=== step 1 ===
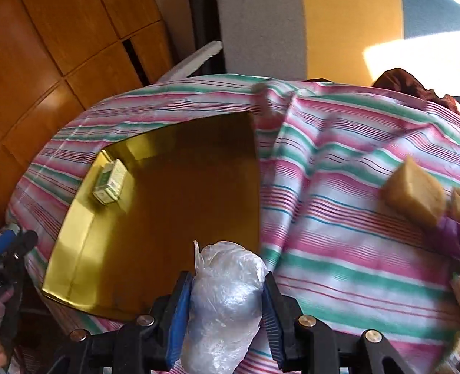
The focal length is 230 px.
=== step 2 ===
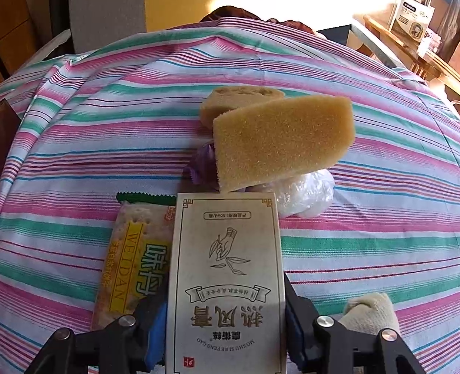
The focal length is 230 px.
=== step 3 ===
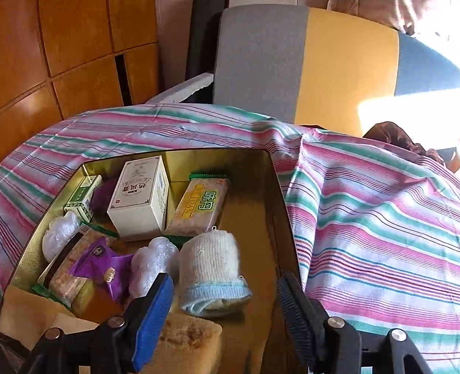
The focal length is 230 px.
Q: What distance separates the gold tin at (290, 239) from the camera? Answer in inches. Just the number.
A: 7
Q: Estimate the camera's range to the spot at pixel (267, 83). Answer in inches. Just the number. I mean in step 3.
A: 34
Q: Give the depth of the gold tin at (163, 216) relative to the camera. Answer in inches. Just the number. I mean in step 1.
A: 12
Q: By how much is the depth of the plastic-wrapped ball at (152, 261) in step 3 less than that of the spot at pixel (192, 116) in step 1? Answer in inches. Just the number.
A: 10
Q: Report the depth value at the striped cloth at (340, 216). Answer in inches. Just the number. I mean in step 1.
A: 9
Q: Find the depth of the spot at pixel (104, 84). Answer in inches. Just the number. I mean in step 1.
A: 37
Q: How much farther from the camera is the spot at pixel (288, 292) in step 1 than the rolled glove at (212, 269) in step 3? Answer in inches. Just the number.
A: 1
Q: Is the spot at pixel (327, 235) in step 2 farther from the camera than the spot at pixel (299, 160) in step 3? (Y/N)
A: N
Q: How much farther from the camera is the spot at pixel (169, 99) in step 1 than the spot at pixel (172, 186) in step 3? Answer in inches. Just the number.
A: 8
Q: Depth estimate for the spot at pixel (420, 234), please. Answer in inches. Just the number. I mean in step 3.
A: 10
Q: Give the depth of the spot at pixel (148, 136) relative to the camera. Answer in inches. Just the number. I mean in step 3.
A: 17
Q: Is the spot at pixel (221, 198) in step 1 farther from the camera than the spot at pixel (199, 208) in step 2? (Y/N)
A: Y
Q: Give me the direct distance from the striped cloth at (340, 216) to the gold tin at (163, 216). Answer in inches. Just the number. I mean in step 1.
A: 9
